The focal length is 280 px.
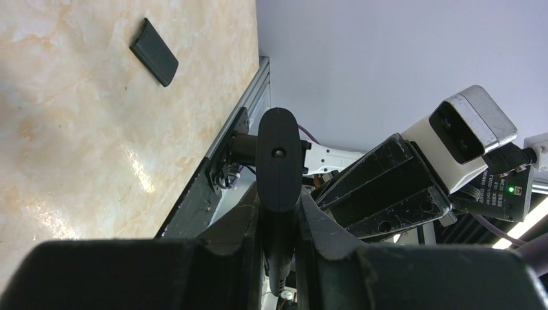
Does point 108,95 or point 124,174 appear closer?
point 108,95

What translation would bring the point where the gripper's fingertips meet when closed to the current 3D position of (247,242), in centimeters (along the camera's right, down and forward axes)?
(-0.9, 0.7, -6.6)

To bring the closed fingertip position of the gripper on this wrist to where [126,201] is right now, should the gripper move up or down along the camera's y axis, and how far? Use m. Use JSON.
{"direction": "down", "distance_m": 0.030}

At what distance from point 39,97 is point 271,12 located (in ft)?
1.895

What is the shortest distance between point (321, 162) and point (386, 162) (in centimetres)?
30.2

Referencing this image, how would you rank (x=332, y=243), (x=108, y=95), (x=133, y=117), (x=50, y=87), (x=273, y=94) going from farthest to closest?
1. (x=273, y=94)
2. (x=133, y=117)
3. (x=108, y=95)
4. (x=50, y=87)
5. (x=332, y=243)

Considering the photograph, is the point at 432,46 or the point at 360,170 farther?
the point at 432,46

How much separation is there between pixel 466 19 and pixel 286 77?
0.428m

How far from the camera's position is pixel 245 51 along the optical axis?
57.6 cm

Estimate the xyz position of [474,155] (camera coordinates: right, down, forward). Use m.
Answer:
(0.128, 0.001, 0.180)

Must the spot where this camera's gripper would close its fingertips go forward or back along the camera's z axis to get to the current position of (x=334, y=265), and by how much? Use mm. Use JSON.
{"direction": "back", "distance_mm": 96}

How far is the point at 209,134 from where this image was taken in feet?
1.556

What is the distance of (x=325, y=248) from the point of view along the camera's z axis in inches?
2.84

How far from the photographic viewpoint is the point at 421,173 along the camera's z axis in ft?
0.680

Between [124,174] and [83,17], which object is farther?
[124,174]

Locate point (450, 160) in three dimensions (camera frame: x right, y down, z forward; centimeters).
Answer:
(12.7, 0.4, 20.5)

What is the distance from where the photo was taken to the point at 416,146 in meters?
0.222

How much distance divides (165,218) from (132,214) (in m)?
0.071

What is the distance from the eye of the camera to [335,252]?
69 mm

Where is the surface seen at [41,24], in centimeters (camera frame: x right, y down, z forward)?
(-15.9, -8.8, 18.5)

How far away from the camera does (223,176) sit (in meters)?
0.530

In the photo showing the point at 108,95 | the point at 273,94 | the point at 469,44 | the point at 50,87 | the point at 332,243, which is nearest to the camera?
the point at 332,243

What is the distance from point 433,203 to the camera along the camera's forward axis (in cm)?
19.6

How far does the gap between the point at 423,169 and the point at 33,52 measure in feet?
0.930

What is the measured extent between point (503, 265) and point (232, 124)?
0.545 metres

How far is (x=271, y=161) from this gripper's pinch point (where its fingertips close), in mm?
62

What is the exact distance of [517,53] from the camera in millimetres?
603
